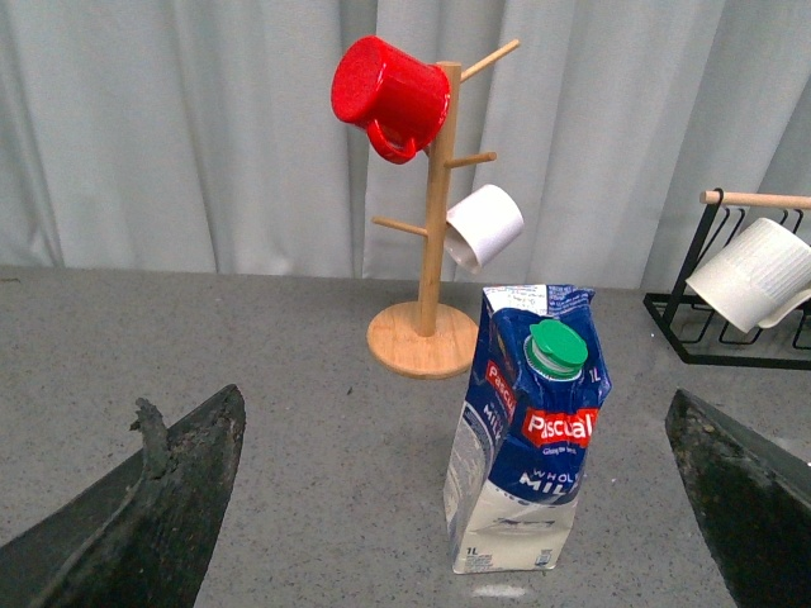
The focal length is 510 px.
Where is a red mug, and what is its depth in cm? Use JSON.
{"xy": [388, 94], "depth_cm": 37.0}
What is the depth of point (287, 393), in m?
0.501
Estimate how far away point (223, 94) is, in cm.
57.4
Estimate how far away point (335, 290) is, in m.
0.665
